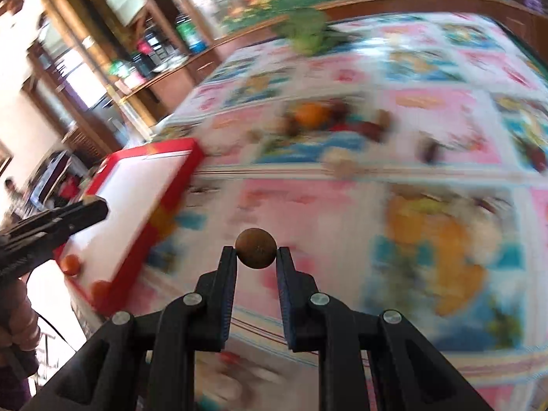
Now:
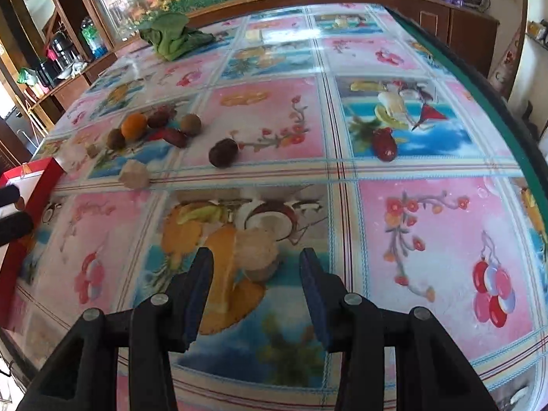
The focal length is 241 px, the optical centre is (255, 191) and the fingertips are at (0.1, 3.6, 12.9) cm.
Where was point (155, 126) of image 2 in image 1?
[335, 117]
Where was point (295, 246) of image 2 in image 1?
[500, 237]
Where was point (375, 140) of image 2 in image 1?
[531, 154]
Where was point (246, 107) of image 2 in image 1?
[424, 111]
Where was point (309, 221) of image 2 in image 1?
[506, 217]
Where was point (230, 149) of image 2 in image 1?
[429, 148]
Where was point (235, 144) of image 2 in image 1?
[438, 144]
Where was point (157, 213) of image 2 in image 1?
[371, 203]
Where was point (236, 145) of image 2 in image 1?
[435, 145]
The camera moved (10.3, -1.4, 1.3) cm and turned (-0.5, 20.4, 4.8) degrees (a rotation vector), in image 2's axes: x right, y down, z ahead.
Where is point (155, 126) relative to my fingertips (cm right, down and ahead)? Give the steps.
Match in image 1: (335, 117)
Lens distortion: too large to triangulate
Estimated depth: about 24.7 cm
Right of the camera: about -11.2 cm
Down from the camera: about -7.3 cm
Offset = (right, down, depth) - fingertips = (-11.2, -7.3, 24.7) - (0.1, 3.6, 12.9) = (-11.3, -10.9, 11.8) cm
Would the fingertips close on that exact spot? no
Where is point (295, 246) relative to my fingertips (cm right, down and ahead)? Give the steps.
Match in image 1: (500, 237)
Lens distortion: too large to triangulate
Estimated depth: about 13.6 cm
Right of the camera = (x - centre x) * depth / focal length = (295 - 255) * 13.6 / 241 = 2.3 cm
Down from the camera = (y - centre y) * depth / focal length = (246 - 191) * 13.6 / 241 = 3.1 cm
Offset = (right, down, depth) - fingertips = (2.3, 3.1, 13.6) - (0.1, 3.6, 12.9) = (2.2, -0.5, 0.7) cm
Would the fingertips close on that exact spot? maybe
